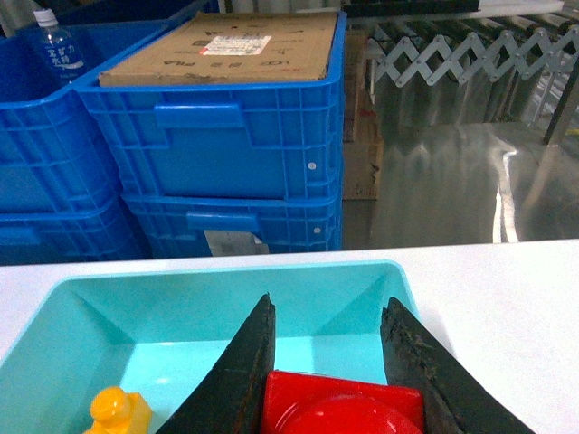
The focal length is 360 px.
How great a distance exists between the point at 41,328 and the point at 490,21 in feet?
5.055

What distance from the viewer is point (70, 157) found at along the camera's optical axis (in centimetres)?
45.2

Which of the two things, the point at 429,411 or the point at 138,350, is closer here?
the point at 429,411

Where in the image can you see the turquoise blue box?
[227, 274]

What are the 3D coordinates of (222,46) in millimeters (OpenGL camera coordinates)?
(-116, 287, -576)

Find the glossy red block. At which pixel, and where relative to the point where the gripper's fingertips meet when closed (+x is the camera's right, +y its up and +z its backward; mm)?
(344, 408), offset (0, -11, 35)

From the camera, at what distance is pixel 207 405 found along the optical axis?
6.2cm

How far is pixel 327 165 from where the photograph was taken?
461 mm

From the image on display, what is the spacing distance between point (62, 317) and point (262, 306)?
12.57 inches

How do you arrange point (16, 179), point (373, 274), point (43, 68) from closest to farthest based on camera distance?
point (373, 274) → point (16, 179) → point (43, 68)

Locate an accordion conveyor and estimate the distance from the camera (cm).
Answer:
(452, 54), 121.0 cm

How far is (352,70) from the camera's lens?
2.610 feet

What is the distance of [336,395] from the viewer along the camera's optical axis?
0.069 metres

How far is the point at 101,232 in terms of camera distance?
52.4 cm

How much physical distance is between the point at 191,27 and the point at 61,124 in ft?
1.170

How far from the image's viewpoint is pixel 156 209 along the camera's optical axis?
530mm

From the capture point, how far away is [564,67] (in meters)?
1.251

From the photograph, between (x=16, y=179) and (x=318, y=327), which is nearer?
(x=318, y=327)

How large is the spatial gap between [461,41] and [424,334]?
54.68 inches

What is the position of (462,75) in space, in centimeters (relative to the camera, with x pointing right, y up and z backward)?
(58.6, 52.5, -125.3)
